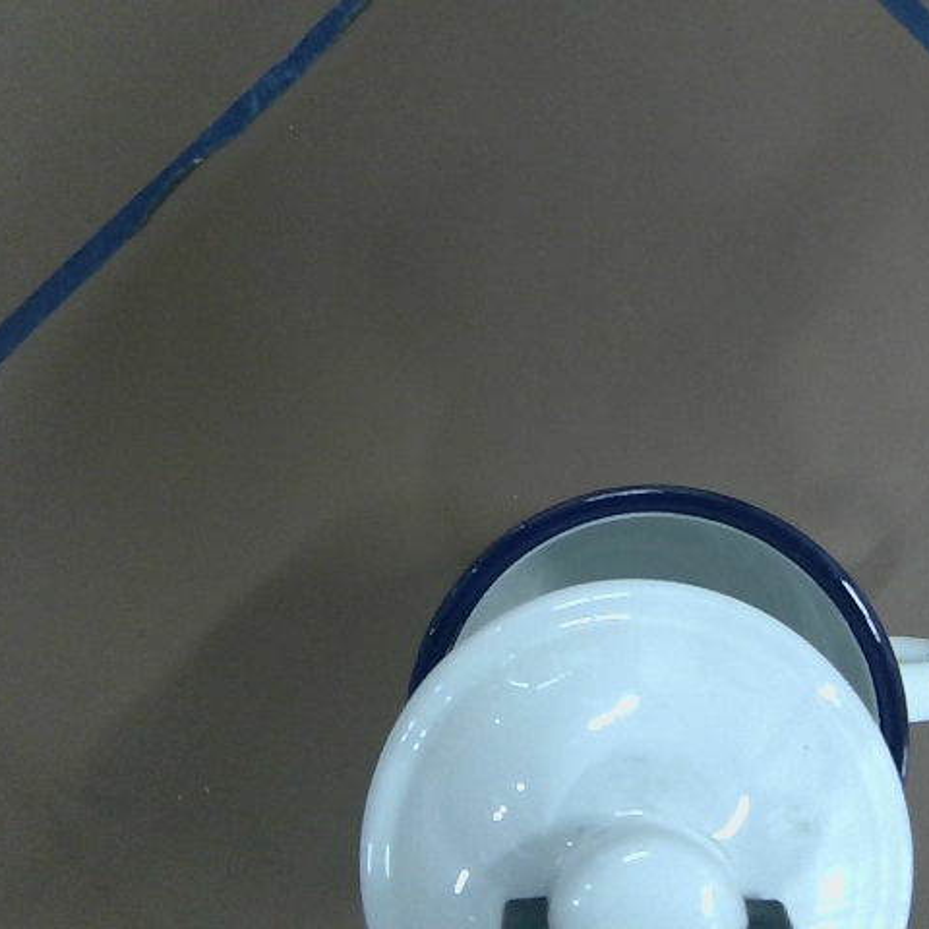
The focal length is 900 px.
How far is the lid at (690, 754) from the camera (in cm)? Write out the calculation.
Real size: about 9.2 cm
Endpoints: (382, 754), (889, 754)
Size in the image = 889 - 382 = 507 px
Distance from the camera = focal length * real size / size in the image = 900 * 9.2 / 507 = 16.3 cm
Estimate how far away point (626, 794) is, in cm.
15.5
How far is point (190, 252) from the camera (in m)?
0.308
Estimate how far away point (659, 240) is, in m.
0.300
